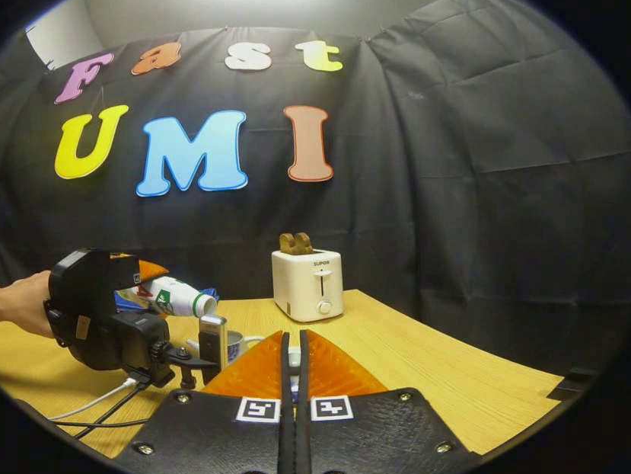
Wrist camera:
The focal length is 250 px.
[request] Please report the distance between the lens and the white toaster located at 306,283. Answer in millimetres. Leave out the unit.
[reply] 486
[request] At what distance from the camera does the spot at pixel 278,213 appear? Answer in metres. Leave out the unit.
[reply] 0.743
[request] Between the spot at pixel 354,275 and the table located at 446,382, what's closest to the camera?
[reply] table located at 446,382
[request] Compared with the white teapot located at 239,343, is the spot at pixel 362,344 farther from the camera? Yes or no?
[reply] yes
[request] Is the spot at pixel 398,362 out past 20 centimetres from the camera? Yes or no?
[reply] yes
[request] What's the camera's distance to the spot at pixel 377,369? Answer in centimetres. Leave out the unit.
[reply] 27.8
